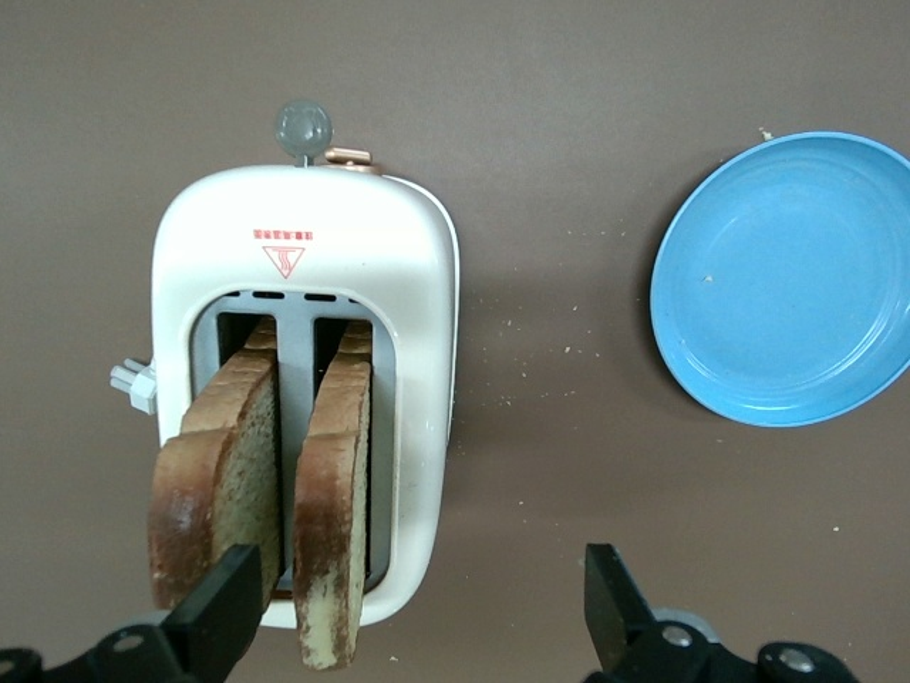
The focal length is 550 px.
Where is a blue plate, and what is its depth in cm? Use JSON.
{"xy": [782, 281], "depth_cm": 38.3}
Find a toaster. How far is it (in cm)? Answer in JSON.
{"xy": [307, 245], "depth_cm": 22.2}
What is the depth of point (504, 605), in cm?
45.6
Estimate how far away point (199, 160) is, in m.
0.37
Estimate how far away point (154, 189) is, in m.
0.37
